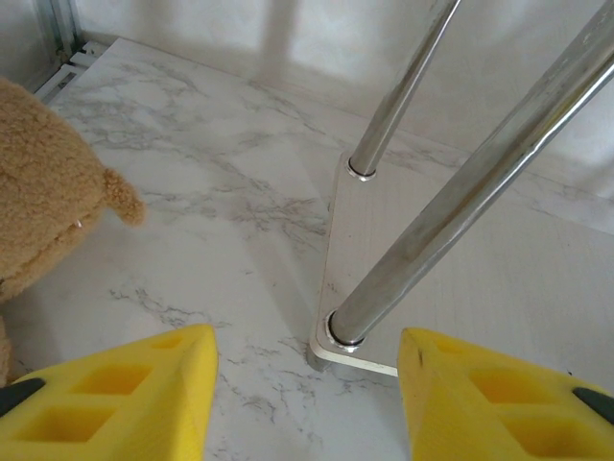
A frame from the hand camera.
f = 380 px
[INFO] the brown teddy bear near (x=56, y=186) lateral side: left
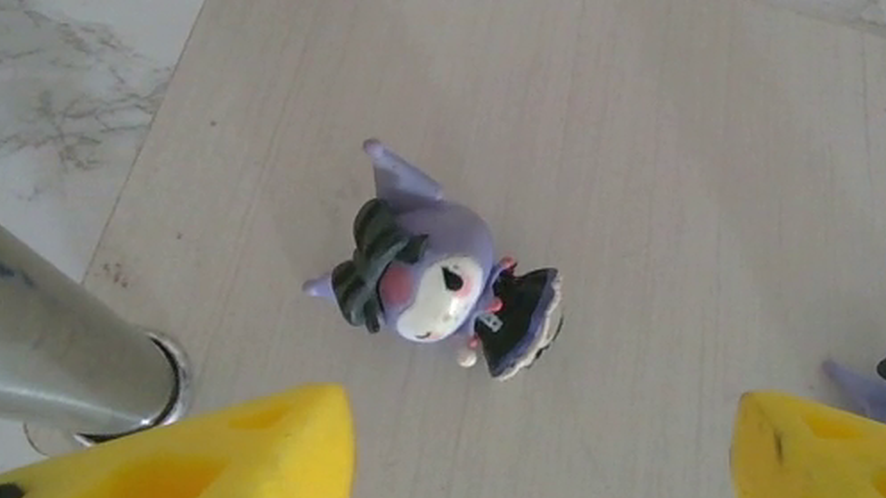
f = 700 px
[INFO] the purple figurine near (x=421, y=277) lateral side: left
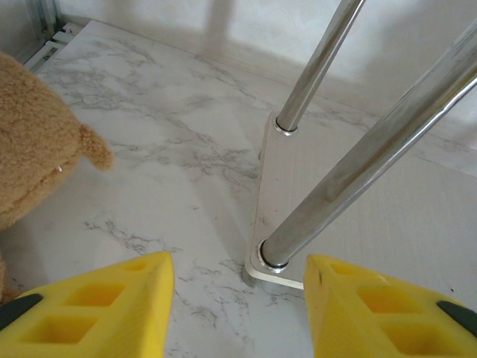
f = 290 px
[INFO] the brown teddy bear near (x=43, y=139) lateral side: left
